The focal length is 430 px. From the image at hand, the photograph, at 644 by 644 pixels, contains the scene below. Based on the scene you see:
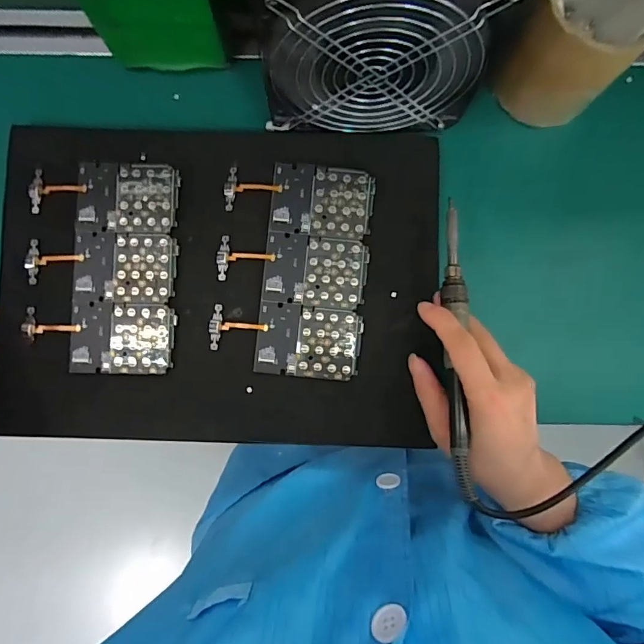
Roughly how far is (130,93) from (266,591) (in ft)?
1.271

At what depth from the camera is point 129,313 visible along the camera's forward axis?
338 mm

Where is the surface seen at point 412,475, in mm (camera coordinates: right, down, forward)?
(75, 129, 359)

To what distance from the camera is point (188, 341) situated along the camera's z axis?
341mm

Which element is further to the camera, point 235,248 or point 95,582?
point 95,582

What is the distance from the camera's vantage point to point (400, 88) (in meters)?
0.307

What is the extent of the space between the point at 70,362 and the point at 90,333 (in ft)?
0.088

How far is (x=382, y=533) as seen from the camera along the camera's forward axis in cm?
29.3

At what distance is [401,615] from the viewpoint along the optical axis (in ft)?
0.731

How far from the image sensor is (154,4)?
0.306 metres

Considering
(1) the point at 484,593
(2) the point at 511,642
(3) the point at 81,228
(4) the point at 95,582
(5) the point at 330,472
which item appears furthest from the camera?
(4) the point at 95,582

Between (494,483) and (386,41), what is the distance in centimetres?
29.2

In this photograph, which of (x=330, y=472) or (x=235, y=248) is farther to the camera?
(x=330, y=472)

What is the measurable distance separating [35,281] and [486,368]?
0.345 metres

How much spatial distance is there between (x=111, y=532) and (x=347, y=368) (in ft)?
1.667

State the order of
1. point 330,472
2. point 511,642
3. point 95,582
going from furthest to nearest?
point 95,582
point 330,472
point 511,642

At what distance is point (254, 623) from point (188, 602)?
0.059 meters

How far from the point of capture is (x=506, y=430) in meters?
0.282

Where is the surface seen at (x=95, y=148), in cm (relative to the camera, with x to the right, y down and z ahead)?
(-18.2, -13.9, 35.0)

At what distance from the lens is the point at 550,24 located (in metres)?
0.290

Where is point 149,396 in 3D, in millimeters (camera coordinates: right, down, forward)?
(-135, 58, 334)

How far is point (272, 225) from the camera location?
34.6 cm

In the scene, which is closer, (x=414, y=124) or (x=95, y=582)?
(x=414, y=124)
